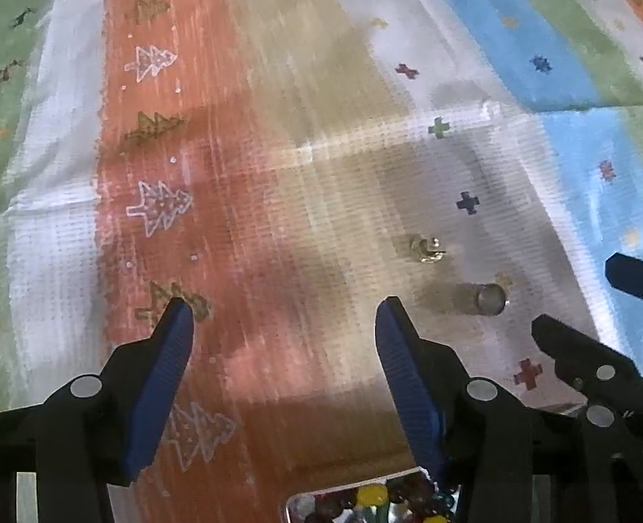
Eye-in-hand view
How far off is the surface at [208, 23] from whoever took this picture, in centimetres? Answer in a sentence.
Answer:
In this image, the depth of the surface at [208, 23] is roughly 29.8 cm.
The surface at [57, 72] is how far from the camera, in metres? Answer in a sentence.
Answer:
From the lens, the surface at [57, 72] is about 0.271 m away.
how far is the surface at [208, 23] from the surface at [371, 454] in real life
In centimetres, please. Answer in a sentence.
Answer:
A string stretched from the surface at [371, 454] to the surface at [208, 23] would measure 33.1 cm.
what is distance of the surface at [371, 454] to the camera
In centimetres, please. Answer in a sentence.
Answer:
The surface at [371, 454] has a depth from the camera of 20.9 cm.
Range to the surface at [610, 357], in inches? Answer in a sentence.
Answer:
The depth of the surface at [610, 357] is 4.7 in.
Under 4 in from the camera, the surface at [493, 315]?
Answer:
No.
